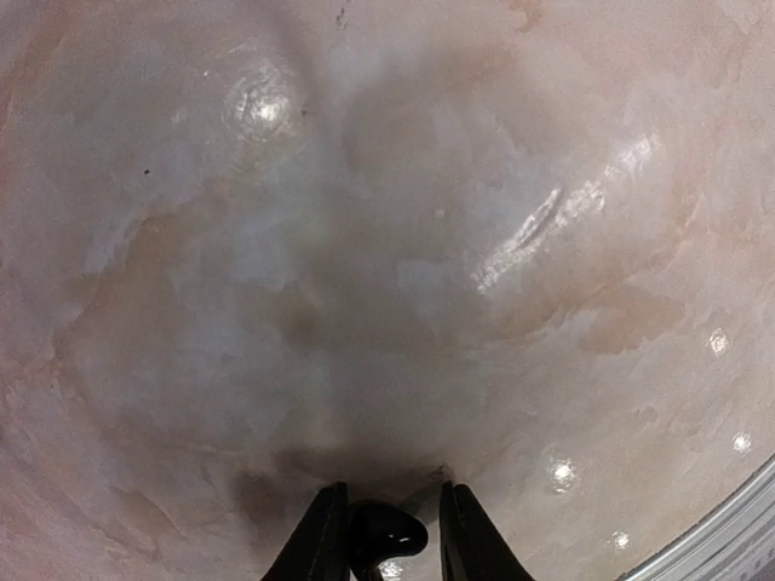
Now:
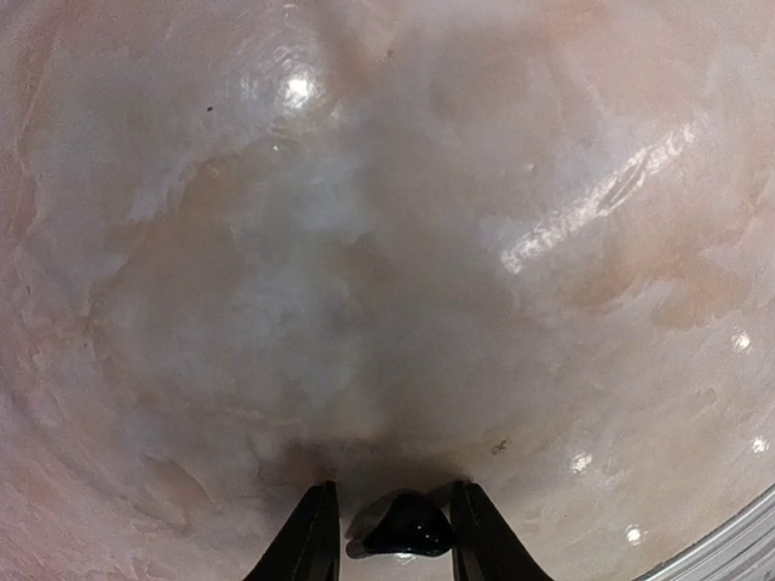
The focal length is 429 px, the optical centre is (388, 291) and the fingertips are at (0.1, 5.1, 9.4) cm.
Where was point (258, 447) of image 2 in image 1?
[212, 477]
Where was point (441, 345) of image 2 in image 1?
[369, 381]
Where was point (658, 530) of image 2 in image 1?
[616, 542]
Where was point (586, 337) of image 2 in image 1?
[512, 366]
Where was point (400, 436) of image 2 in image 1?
[339, 464]
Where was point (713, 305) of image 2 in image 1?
[644, 328]
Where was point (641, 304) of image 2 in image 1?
[566, 333]
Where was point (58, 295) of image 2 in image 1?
[25, 341]
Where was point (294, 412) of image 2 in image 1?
[241, 444]
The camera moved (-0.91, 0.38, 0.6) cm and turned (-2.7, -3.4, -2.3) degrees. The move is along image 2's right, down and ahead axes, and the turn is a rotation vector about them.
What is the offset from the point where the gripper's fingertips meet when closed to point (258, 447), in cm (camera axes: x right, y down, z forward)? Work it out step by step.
Match in image 1: (212, 477)
Lens distortion: too large to triangulate
Depth ≈ 8.8 cm
Right of the camera ≈ -2.9 cm
Down from the camera ≈ 3.5 cm
From the fingertips = (right, down, depth) - fingertips = (-2.9, 3.5, 8.8) - (0.1, 5.1, 9.4) = (-3.0, -1.6, -0.6) cm
If I closed now, would that point be between the fingertips? maybe
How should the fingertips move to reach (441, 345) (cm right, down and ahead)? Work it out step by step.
Match in image 1: (369, 381)
Lens distortion: small
Without the rotation = (369, 381) rotated by (2.7, 3.4, 2.3) degrees = (391, 360)
Parallax in x = 391 - 441 = -50 px
Pixels from centre = 391 - 388 = 3 px
Depth = (focal length × move right - pixels from centre × move ahead) / parallax = (429 × (-0.91) - 3 × 0.6) / (-50) = (-390.39 - 1.8) / (-50) = -392.19 / (-50) = 7.8 cm
Right of the camera = (x - centre x) × depth / focal length = (441 - 388) × 7.8 / 429 = 1.0 cm
Down from the camera = (y - centre y) × depth / focal length = (345 - 291) × 7.8 / 429 = 1.0 cm
From the fingertips = (right, down, depth) - fingertips = (1.0, 1.0, 7.8) - (0.1, 5.1, 9.4) = (0.9, -4.1, -1.6) cm
If I closed now, would that point be between the fingertips? no
